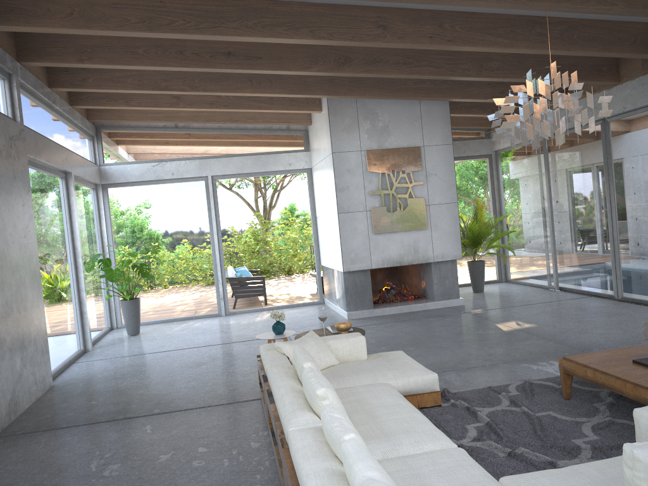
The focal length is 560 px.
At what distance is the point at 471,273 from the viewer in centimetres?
1057

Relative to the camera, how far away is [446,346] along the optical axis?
6588 mm

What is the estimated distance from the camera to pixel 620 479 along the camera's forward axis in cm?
249

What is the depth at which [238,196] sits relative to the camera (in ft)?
35.5

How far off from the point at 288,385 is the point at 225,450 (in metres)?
0.84

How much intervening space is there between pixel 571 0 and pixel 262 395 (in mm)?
4491

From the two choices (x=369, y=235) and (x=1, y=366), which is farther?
(x=369, y=235)

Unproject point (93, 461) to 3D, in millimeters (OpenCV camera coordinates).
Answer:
(-1678, 1595, 4094)

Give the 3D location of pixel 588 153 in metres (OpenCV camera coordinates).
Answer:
(4.19, -1.42, 8.88)

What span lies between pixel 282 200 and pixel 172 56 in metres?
4.56

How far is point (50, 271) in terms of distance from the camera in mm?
7246

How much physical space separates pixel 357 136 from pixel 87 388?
5.36 meters

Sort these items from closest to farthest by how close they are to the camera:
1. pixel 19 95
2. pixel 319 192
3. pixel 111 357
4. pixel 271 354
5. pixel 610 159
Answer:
1. pixel 271 354
2. pixel 19 95
3. pixel 111 357
4. pixel 610 159
5. pixel 319 192

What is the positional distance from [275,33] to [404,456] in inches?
175

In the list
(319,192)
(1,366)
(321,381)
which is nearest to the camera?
(321,381)

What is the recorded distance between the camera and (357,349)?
5153mm

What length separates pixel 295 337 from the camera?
5.73 meters

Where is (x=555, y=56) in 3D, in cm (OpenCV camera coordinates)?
(316, -254, 763)

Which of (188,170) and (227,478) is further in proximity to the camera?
(188,170)

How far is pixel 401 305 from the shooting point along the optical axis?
30.4 ft

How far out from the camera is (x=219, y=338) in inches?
333

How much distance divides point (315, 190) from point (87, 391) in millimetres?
5910

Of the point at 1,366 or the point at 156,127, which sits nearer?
the point at 1,366
